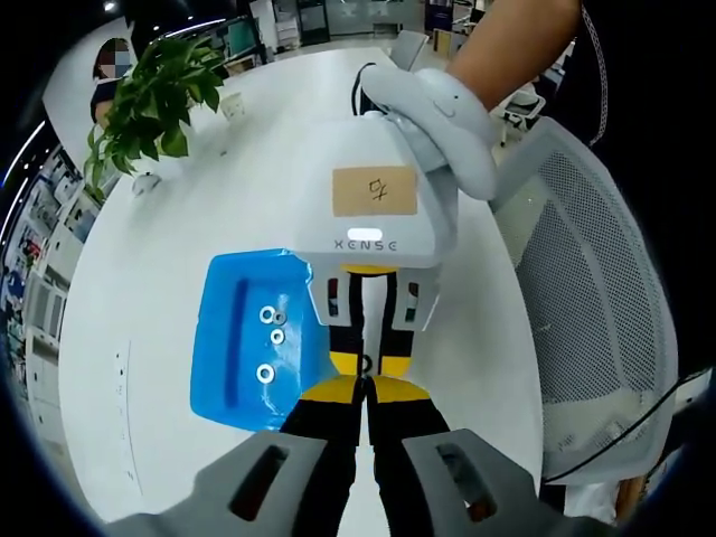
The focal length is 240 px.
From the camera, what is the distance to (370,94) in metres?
0.061

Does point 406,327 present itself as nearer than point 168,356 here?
Yes

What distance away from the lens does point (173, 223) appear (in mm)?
330

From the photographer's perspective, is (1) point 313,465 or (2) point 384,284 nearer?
(1) point 313,465

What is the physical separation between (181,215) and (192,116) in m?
0.708

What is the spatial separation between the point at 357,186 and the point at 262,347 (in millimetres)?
217

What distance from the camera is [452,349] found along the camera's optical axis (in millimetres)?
215

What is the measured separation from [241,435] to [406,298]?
0.739 feet

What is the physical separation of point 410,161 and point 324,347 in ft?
0.662

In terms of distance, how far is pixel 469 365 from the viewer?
0.206 metres

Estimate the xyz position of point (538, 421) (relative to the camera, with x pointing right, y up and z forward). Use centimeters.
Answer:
(19.4, -16.7, 16.4)

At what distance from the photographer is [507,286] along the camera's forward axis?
9.49 inches

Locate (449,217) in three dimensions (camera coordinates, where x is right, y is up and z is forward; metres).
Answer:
(0.030, 0.018, 0.077)

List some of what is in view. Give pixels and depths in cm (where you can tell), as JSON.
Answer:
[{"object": "mesh office chair", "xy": [582, 281]}, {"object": "container", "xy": [225, 370], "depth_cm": 20.6}]

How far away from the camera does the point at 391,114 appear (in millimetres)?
66

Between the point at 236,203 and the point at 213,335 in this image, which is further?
the point at 236,203

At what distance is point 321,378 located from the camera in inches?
8.29

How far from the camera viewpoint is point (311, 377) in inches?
7.31
